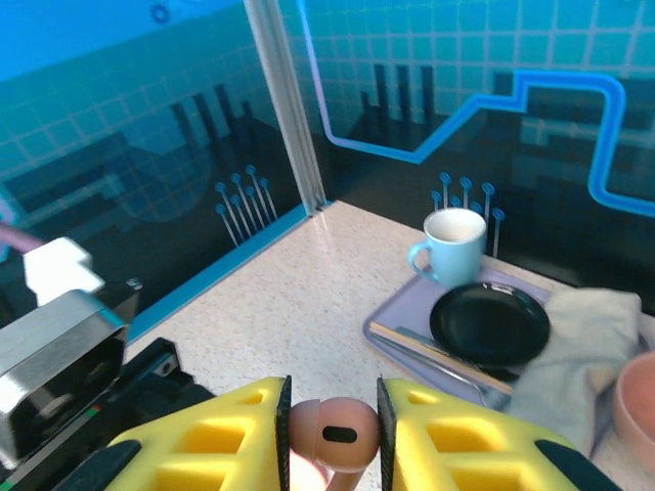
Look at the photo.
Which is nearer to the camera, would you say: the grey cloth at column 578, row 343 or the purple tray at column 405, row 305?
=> The grey cloth sits closer.
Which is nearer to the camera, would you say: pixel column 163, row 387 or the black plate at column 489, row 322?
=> Pixel column 163, row 387 sits closer.
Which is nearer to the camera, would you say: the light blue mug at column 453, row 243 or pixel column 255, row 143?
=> The light blue mug at column 453, row 243 sits closer.
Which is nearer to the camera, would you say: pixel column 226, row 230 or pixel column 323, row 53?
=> Pixel column 323, row 53 sits closer.
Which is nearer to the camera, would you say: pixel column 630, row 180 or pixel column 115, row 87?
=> Pixel column 630, row 180 sits closer.
